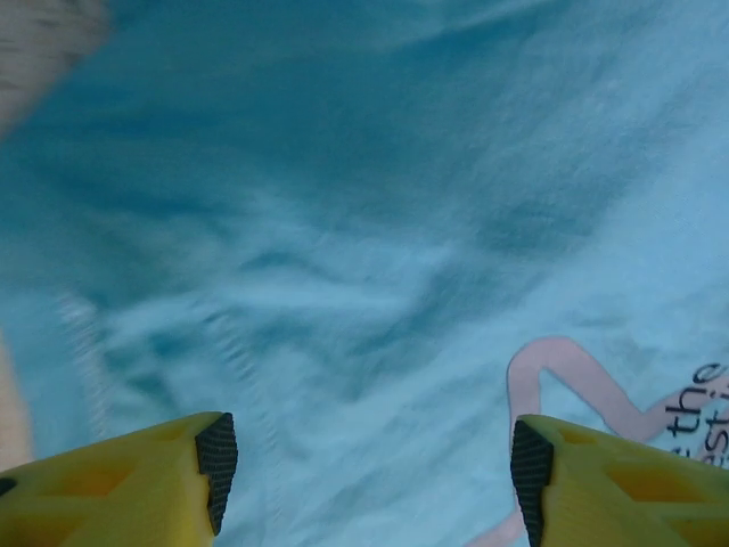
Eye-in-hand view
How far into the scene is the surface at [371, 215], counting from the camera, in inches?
The depth is 5.0 inches.
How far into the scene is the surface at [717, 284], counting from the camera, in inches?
The depth is 6.6 inches.
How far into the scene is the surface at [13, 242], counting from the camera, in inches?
The depth is 4.2 inches.
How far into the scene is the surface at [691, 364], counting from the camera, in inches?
The depth is 7.0 inches.
